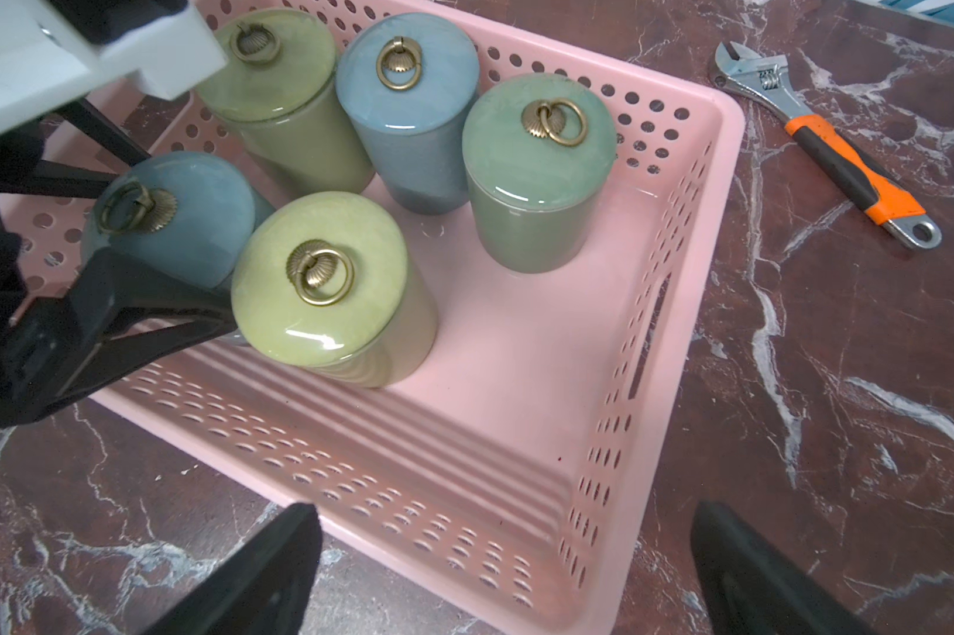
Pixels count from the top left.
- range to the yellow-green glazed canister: 16.6 centimetres
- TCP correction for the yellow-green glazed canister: 7.4 centimetres left and 1.6 centimetres up
